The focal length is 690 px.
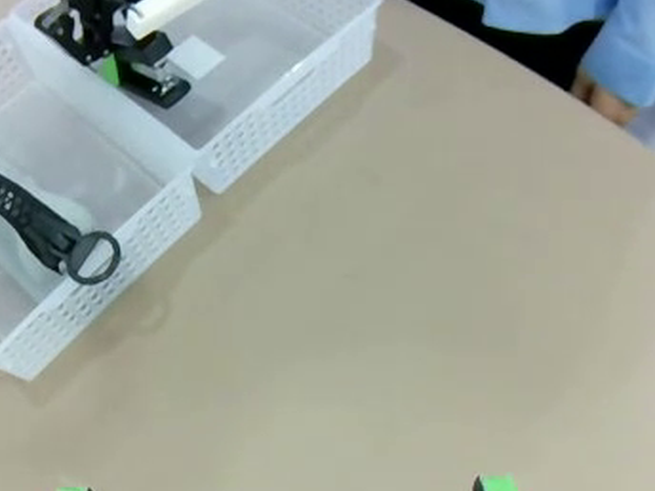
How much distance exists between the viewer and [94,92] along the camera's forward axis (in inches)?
21.89

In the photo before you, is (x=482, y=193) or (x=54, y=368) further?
(x=482, y=193)

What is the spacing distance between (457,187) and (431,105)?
8.6 cm

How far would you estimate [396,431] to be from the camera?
459 mm

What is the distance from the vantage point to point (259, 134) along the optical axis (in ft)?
1.777

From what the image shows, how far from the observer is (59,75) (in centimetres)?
59.3

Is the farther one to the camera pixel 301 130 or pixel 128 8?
pixel 301 130

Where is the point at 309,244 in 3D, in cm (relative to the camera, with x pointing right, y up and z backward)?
(-1.4, 0.1, -53.3)

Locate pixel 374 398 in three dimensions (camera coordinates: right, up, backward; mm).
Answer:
(33, -106, -471)

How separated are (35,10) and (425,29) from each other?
37.6 cm

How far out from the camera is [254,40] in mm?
639

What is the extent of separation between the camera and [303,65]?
1.710 ft

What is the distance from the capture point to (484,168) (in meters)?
0.551

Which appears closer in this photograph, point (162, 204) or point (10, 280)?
point (162, 204)

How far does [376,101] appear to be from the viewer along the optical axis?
0.592 metres

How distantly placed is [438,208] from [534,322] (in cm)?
11.7

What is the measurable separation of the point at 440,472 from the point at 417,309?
12.0 cm

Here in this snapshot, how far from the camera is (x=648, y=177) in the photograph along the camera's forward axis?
53.6cm

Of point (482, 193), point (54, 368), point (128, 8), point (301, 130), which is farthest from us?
point (301, 130)

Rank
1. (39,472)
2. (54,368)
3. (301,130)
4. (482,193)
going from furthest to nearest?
(301,130), (482,193), (54,368), (39,472)

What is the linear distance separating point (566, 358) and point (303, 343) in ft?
0.625

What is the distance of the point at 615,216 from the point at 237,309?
307 millimetres

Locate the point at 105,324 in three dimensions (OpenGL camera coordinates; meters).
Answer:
(-0.171, -0.060, -0.515)
